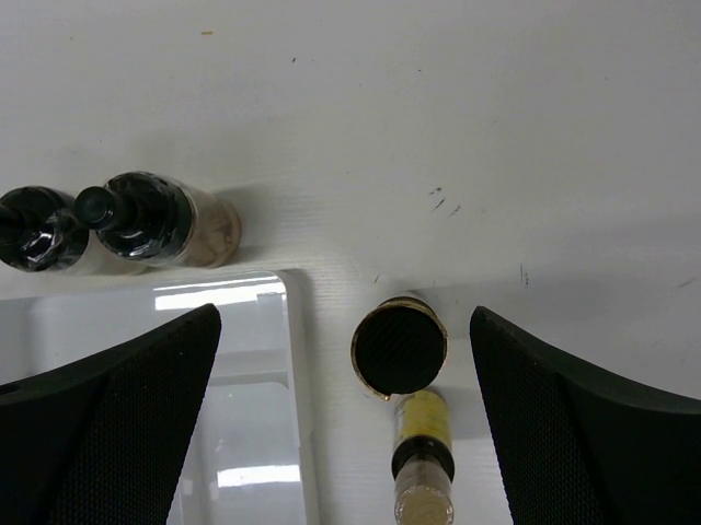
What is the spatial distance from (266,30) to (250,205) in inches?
6.18

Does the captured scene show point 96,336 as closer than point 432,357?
No

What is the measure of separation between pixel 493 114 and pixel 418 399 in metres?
0.235

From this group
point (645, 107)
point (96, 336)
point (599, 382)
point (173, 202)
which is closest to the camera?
point (599, 382)

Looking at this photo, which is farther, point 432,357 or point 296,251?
point 296,251

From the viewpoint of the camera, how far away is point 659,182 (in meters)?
0.333

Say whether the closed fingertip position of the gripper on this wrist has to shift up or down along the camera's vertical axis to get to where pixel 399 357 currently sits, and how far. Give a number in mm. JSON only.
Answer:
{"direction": "down", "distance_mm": 23}

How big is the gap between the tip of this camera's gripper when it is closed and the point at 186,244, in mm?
183

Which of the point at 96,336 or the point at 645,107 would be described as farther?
the point at 96,336

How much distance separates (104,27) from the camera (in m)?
0.399

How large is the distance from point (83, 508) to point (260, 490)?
0.320 m

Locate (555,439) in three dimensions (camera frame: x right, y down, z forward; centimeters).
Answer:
(3.8, 3.5, 8.3)

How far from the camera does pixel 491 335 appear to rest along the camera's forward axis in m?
0.124

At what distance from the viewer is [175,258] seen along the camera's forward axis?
29.4 cm

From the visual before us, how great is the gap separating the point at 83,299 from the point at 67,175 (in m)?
0.117

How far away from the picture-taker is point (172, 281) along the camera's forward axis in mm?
377

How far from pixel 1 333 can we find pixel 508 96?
503 mm

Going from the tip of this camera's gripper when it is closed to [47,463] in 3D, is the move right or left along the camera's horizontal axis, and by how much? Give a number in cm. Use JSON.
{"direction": "left", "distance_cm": 4.4}

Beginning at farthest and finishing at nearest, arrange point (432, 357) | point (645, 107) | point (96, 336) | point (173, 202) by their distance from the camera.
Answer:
point (96, 336)
point (645, 107)
point (173, 202)
point (432, 357)

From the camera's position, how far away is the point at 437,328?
183mm

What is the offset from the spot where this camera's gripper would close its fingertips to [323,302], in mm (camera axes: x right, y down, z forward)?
(-25, 17, 213)

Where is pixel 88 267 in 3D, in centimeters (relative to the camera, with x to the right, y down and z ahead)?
(-19.9, 0.6, 31.2)

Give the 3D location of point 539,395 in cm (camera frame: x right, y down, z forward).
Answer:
(3.8, 2.9, 9.1)

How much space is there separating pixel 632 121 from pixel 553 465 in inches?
13.55

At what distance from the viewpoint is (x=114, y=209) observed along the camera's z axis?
23.9cm

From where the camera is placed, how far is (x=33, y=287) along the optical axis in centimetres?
39.8

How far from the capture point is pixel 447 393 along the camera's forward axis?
34.6cm
